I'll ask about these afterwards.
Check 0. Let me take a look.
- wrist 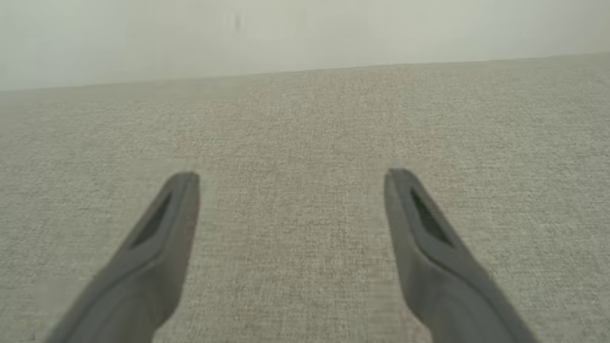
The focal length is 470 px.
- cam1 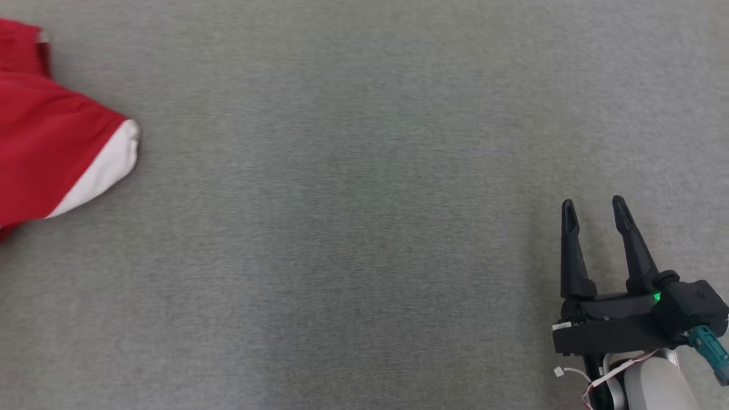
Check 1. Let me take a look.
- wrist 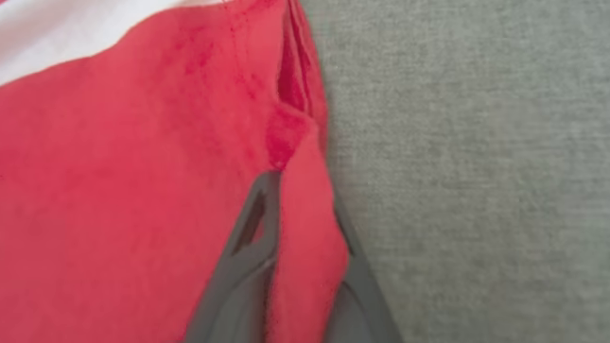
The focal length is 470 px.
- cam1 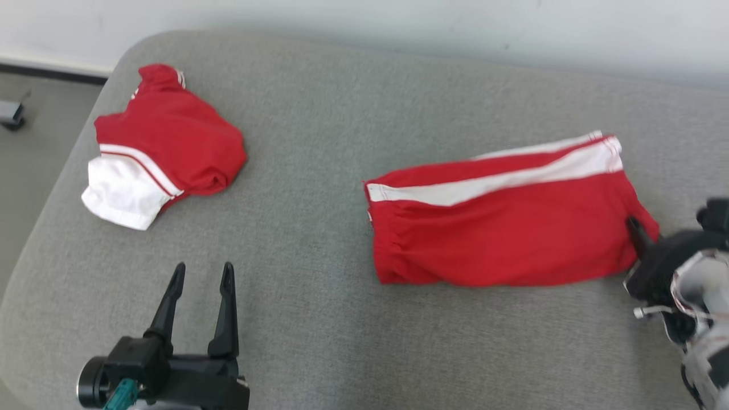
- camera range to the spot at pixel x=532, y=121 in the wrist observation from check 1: 103 mm
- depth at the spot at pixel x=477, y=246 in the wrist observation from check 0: 183 mm
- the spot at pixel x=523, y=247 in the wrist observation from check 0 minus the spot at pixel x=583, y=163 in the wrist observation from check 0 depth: -39 mm
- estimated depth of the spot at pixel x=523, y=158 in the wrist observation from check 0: 227 mm
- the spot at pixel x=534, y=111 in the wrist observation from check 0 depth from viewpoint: 268 mm
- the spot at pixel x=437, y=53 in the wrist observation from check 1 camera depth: 119 mm
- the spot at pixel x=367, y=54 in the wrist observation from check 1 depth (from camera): 125 mm
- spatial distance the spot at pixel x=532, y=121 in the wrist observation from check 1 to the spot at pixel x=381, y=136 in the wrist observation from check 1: 34 mm
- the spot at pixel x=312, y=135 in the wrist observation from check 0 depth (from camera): 263 mm
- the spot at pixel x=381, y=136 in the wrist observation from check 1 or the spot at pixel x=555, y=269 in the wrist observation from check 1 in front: the spot at pixel x=555, y=269 in the wrist observation from check 1
